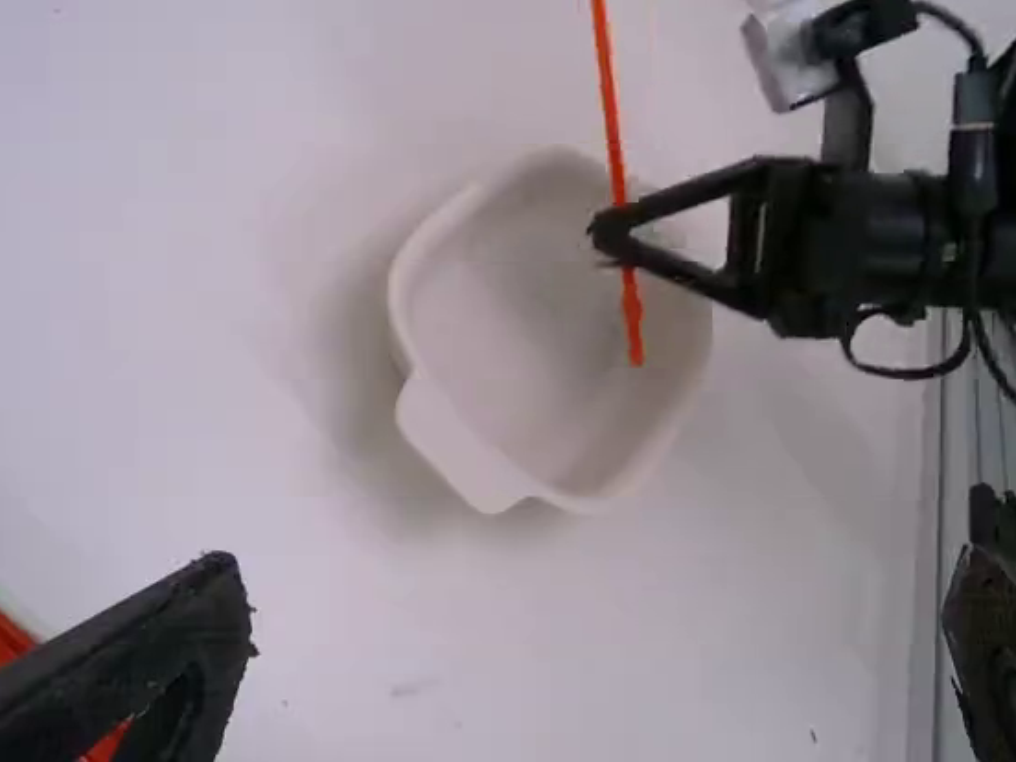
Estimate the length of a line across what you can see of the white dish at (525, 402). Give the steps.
Real size ≈ 14.6 cm
Opposite edges: (435, 212), (640, 479)
Apparent size = √((640 − 435)² + (479 − 212)²) = 337 px
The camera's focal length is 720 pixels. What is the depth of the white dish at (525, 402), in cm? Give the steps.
Depth = focal length × real size / apparent size = 720 × 14.6 / 337 = 31.2 cm
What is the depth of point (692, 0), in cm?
72.8
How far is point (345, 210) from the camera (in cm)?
32.6
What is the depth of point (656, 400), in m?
0.374
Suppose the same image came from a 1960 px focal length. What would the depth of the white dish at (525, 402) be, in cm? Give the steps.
Depth = focal length × real size / apparent size = 1960 × 14.6 / 337 = 84.9 cm
